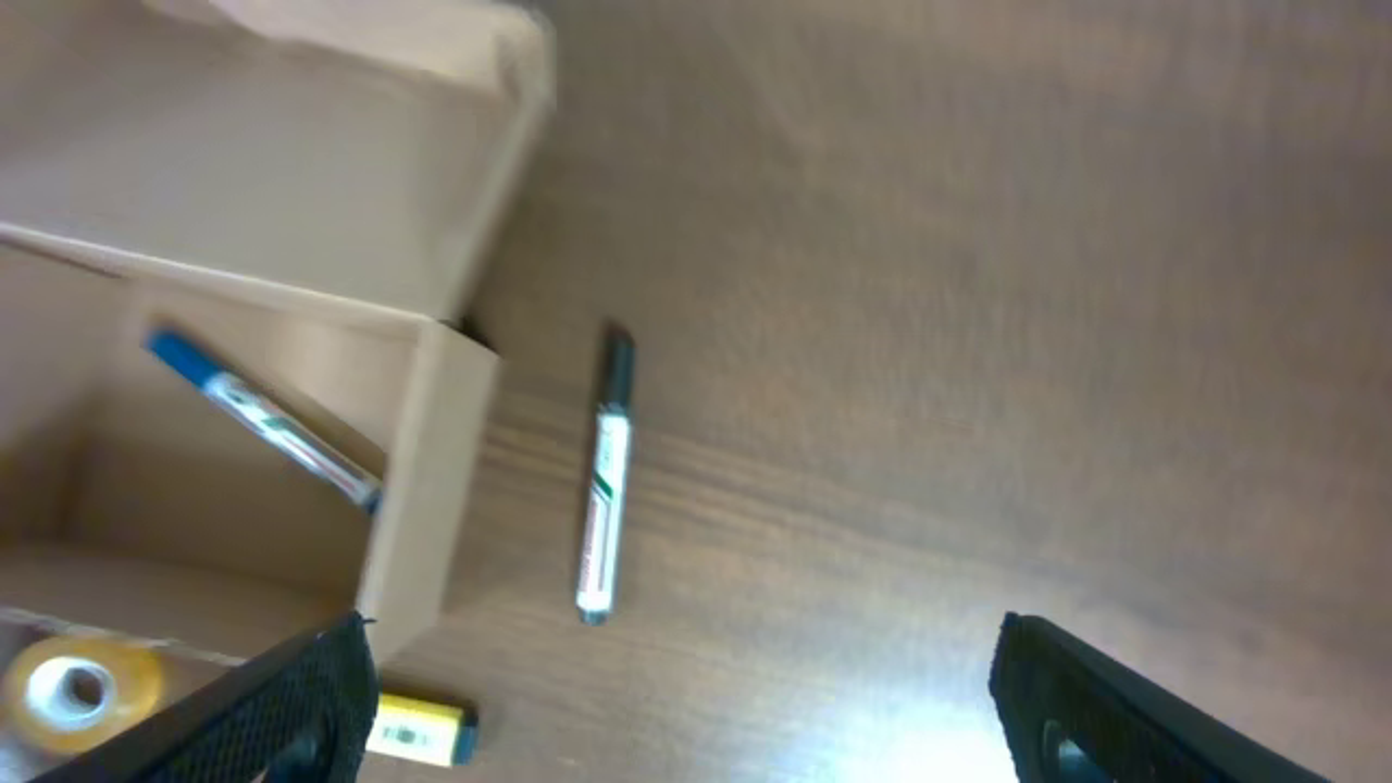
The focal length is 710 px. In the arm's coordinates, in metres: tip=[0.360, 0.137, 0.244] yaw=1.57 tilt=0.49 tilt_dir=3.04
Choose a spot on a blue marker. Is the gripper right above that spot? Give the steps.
Blue marker: at (196, 366)
Going straight down, the gripper lands at: (665, 488)
Error right in the picture ≈ -0.224 m
Error up in the picture ≈ 0.059 m
Picture right, in the arm's axes = (cos(yaw), sin(yaw)) = (cos(1.57), sin(1.57)) = (0.001, 1.000)
Picture up, in the arm's axes = (-sin(yaw), cos(yaw)) = (-1.000, 0.001)
Move = error right × picture right + error up × picture up = -0.224 × (0.001, 1.000) + 0.059 × (-1.000, 0.001) = (-0.059, -0.224) m
New position = tip + move = (0.360, 0.137) + (-0.059, -0.224) = (0.301, -0.087) m
Distance to move = √((-0.059)² + (-0.224)²) = 0.232 m
Lined up (within 0.02 m)? 0.232 ≥ 0.02, so no
